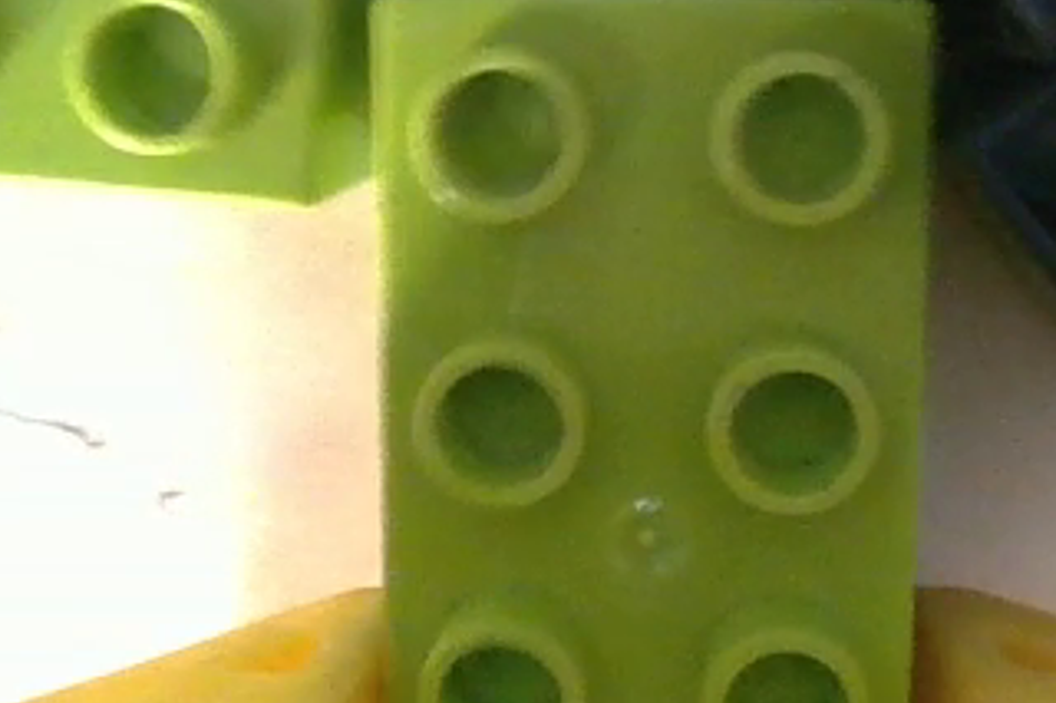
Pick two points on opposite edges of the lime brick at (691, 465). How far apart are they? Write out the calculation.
True span ≈ 3.0 cm
Endpoints: (387, 465), (919, 465)
Span in pixels = 919 − 387 = 532 px
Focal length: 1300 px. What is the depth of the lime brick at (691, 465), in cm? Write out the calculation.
Distance = focal length × true span / span in pixels = 1300 × 3.0 / 532 = 7.3 cm
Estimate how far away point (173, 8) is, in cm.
7.0
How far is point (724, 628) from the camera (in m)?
0.074
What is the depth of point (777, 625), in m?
0.072
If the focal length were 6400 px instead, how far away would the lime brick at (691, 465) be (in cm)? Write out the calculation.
Distance = focal length × true span / span in pixels = 6400 × 3.0 / 532 = 36.1 cm
